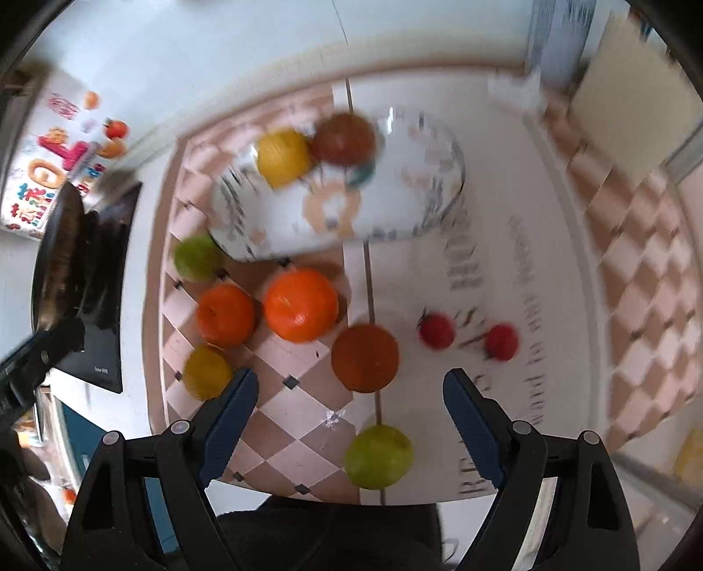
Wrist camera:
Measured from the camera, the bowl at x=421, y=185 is 9 inches away.
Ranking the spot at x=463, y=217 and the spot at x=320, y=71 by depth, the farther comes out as the spot at x=320, y=71.
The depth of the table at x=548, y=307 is 8 inches.
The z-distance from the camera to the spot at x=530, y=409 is 8 inches.
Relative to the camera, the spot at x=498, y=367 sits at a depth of 8 inches.
